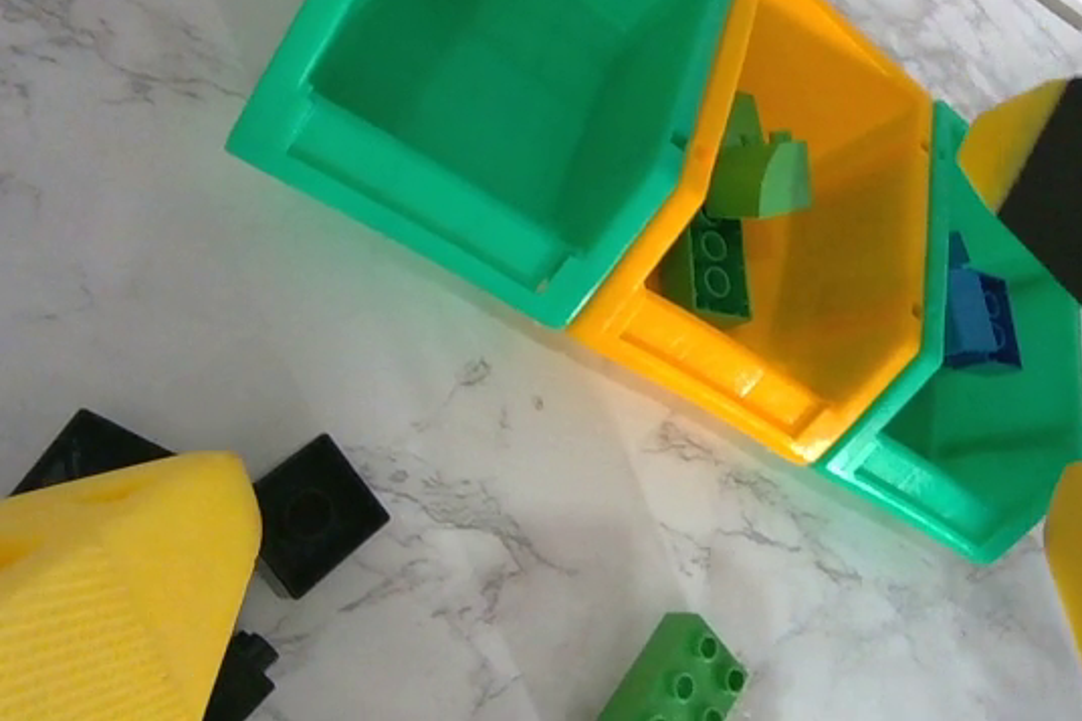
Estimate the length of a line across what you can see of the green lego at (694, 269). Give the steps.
True size ~ 3.7 cm
Endpoints: (660, 274), (744, 264)
Size in the image = sqrt((744 - 660)**2 + (274 - 264)**2) = 85 px
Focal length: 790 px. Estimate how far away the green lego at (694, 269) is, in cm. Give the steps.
Depth = focal length * true size / size in the image = 790 * 3.7 / 85 = 34.4 cm
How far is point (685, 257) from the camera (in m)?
0.324
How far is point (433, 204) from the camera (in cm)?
25.0
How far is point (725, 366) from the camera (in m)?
0.294
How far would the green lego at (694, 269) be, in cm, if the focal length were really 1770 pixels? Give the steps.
Depth = focal length * true size / size in the image = 1770 * 3.7 / 85 = 77.0 cm
